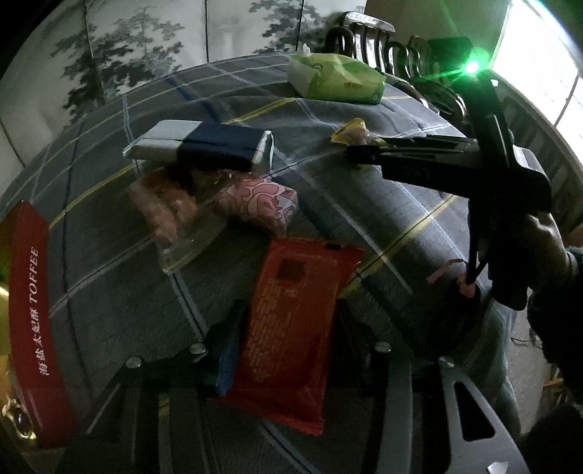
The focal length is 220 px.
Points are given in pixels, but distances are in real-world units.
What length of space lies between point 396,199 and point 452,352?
141mm

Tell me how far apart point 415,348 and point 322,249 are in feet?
0.31

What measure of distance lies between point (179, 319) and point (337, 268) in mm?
103

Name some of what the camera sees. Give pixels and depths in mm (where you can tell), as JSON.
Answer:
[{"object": "toffee tin", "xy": [28, 310]}, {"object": "red packet", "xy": [291, 328], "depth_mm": 110}, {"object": "pink patterned wrapper", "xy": [258, 204], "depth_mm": 140}]

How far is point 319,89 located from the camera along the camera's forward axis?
0.845ft

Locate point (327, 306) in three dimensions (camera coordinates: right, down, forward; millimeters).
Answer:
(20, 31, 117)

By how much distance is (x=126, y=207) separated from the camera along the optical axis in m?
0.16

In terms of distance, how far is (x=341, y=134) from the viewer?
214 millimetres

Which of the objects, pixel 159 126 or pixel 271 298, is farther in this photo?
pixel 159 126

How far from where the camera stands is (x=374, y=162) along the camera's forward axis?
0.582 feet

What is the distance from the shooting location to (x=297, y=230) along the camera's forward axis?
0.528 ft

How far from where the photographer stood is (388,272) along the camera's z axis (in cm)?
15.1

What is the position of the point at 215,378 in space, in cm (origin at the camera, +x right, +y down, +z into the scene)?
(-2.6, 4.5, 6.4)

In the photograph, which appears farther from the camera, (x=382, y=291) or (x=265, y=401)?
(x=382, y=291)

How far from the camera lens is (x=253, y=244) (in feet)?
0.51

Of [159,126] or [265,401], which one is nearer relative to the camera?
[265,401]

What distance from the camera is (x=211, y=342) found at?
81 mm

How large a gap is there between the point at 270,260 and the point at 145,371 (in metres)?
0.09
